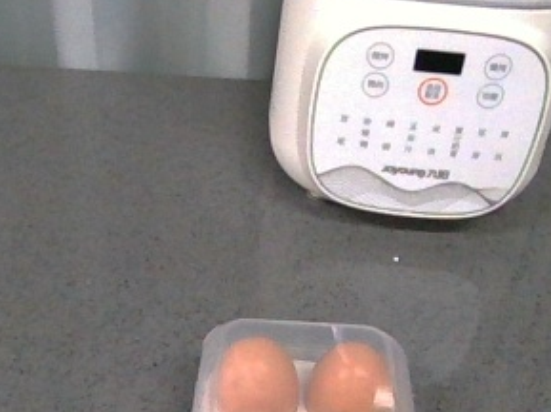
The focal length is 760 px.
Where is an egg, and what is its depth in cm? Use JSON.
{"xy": [256, 374], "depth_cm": 35.5}
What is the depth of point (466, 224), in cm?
58.7
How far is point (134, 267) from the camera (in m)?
0.52
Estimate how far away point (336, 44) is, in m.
0.49
